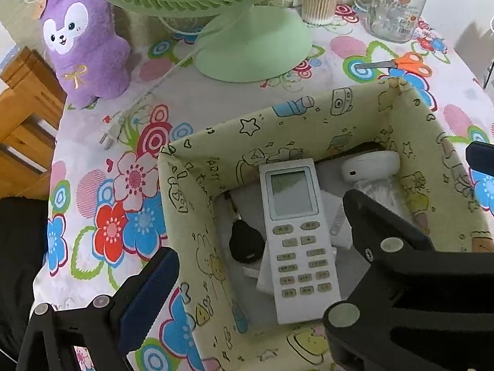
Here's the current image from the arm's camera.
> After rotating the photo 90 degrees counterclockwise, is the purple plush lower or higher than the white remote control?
Lower
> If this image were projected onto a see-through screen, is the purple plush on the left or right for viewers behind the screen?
Right
